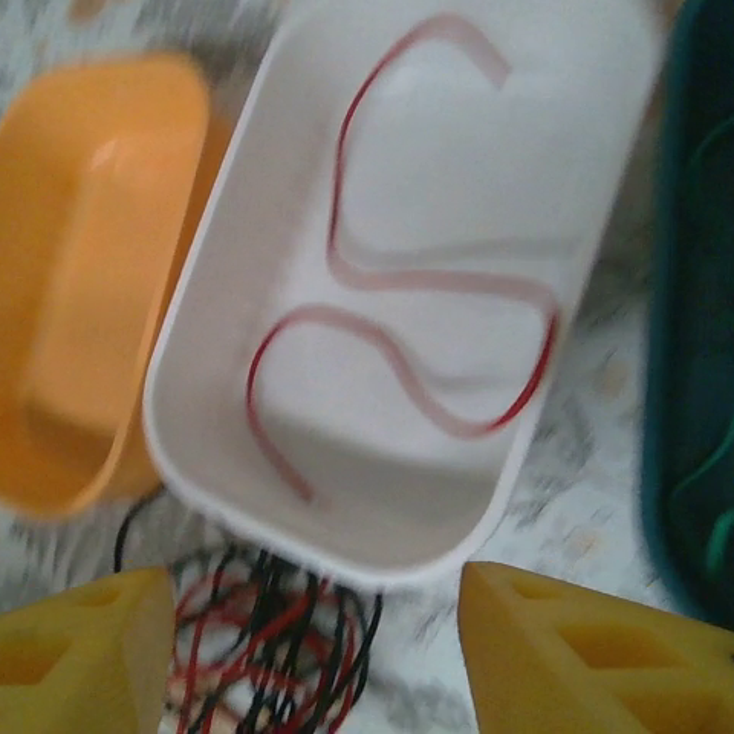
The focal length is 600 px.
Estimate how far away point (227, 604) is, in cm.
30.1
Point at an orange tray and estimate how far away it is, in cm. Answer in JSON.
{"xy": [106, 156], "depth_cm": 39.2}
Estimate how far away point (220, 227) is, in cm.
27.4
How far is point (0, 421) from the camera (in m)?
0.374
